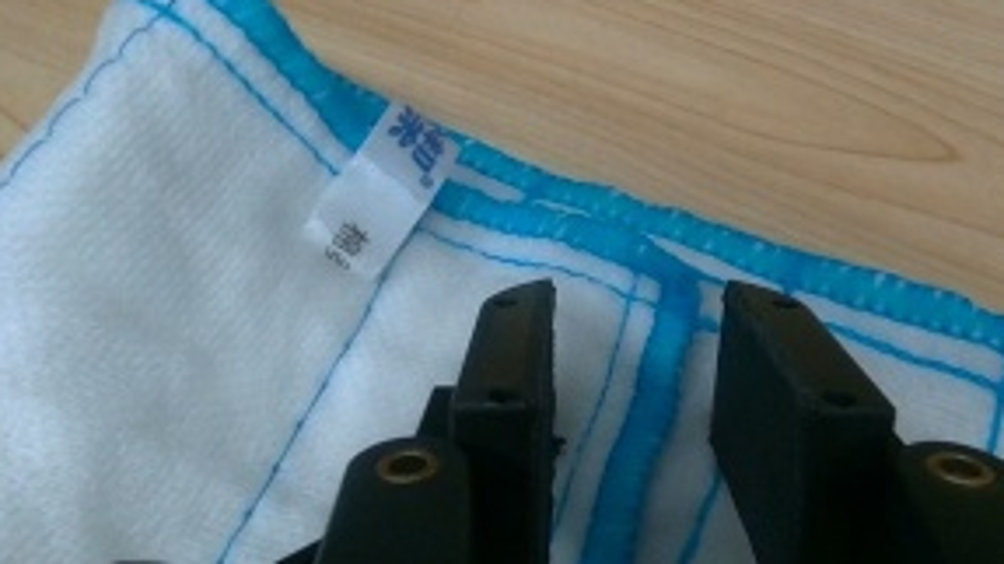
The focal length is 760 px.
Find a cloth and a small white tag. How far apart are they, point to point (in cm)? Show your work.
Cloth: pixel (162, 355), depth ≈ 10.1 cm
Small white tag: pixel (376, 201), depth ≈ 11.1 cm
Difference across the image ≈ 3.4 cm
Depth difference = 11.1 - 10.1 = 1.0 cm
Total distance = √(difference across the image² + depth difference²) = √(3.4² + 1.0²) = 3.5 cm
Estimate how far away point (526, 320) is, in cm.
8.5
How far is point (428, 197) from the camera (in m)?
0.112
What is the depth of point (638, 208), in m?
0.131
